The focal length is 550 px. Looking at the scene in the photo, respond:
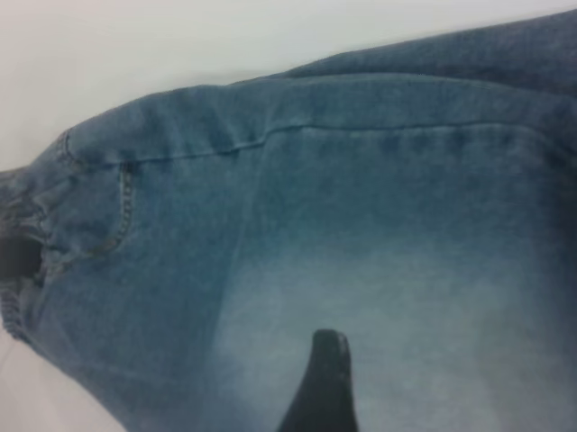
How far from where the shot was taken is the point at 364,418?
0.846 feet

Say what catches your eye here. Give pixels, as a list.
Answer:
- denim (361, 226)

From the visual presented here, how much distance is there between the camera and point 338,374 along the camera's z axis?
0.10 meters

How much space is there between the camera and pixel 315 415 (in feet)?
0.30
